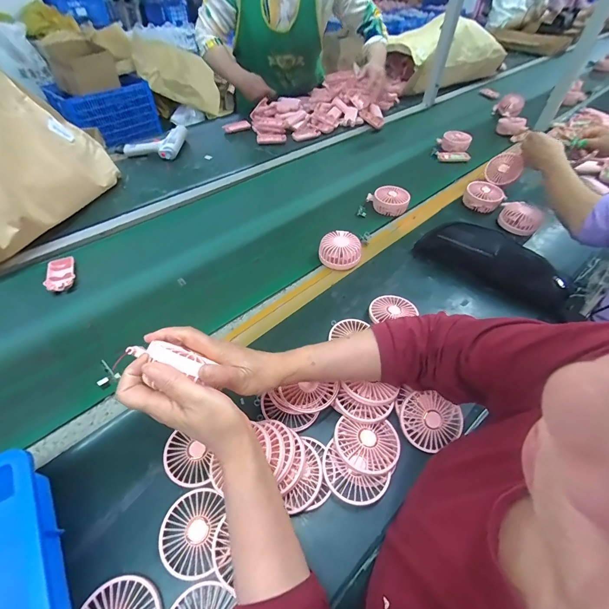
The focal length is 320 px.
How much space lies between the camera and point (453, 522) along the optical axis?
0.248 meters

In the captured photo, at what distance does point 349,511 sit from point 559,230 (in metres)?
0.748

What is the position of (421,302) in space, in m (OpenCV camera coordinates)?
(0.229, -0.004, 0.618)

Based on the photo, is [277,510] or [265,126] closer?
[277,510]

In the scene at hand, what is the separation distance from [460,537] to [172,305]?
1.836ft

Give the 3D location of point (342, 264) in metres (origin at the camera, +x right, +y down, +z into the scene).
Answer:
(0.078, -0.082, 0.652)

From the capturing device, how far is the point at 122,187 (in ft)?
2.850

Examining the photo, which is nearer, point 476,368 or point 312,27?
point 476,368

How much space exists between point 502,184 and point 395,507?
824mm

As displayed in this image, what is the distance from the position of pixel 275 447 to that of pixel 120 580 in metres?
0.212

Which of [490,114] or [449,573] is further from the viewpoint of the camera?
[490,114]

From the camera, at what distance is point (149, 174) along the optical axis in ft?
3.018

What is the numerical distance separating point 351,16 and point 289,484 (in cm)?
157.5

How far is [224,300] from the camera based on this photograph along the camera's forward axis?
66.2 cm

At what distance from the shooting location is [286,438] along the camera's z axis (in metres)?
0.414

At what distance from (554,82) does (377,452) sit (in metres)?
1.923

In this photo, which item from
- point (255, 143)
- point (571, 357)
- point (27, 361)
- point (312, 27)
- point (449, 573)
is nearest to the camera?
point (449, 573)

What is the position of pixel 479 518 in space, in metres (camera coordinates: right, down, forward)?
(0.127, 0.155, 0.230)

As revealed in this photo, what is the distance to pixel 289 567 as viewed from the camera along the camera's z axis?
29.3cm

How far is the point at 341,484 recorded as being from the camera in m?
0.410

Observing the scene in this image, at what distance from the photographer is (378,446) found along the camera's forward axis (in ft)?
1.384

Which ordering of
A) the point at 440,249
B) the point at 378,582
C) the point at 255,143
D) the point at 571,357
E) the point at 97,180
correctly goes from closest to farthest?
1. the point at 571,357
2. the point at 378,582
3. the point at 440,249
4. the point at 97,180
5. the point at 255,143

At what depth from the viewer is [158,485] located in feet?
1.362
